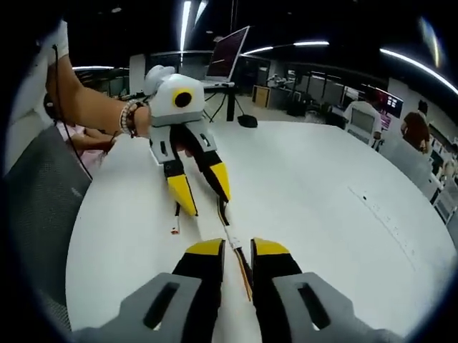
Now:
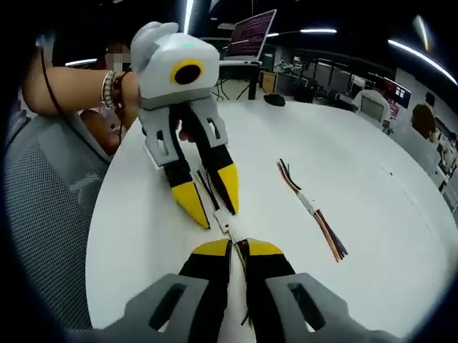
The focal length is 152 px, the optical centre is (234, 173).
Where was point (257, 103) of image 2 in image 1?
[232, 125]
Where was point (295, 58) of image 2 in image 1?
[289, 71]
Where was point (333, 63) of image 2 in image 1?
[325, 75]
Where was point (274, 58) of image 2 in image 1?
[268, 72]
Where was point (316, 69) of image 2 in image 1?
[309, 82]
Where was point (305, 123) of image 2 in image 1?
[271, 147]
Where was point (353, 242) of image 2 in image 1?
hidden
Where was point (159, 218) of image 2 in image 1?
[113, 237]
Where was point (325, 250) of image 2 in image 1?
[237, 287]
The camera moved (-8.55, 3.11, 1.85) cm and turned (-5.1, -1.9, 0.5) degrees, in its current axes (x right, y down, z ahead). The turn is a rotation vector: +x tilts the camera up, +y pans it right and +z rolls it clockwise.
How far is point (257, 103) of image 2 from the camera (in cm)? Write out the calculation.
In image 1: (232, 125)
Lens distortion: too large to triangulate
Depth ≈ 50.2 cm
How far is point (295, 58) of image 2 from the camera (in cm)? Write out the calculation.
In image 1: (289, 71)
Lens distortion: too large to triangulate
Depth ≈ 363.4 cm
